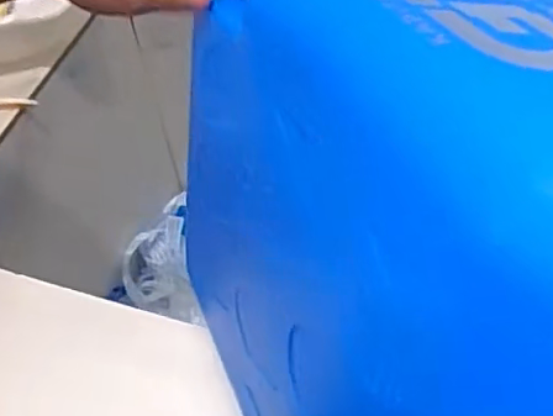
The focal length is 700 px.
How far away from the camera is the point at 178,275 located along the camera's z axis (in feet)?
3.440

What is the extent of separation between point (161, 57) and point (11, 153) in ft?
1.047

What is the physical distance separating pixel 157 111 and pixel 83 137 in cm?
18.1

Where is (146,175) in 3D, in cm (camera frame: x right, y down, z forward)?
(-20.0, -5.0, 108.1)

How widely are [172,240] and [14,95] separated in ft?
1.267

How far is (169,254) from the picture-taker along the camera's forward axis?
104.7 cm

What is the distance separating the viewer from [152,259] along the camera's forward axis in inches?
41.51

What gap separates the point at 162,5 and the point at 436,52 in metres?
0.235

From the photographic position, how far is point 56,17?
727 millimetres

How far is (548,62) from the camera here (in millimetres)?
249

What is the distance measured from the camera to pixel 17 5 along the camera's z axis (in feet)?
2.340

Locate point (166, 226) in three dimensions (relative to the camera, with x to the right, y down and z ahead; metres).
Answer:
(-0.167, 0.027, 1.070)

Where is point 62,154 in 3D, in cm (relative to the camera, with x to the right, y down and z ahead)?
(-26.6, -6.7, 87.4)

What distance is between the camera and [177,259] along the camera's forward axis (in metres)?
1.046

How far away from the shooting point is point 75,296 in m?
0.614

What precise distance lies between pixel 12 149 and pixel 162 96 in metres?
0.342

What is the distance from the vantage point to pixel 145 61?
975 millimetres
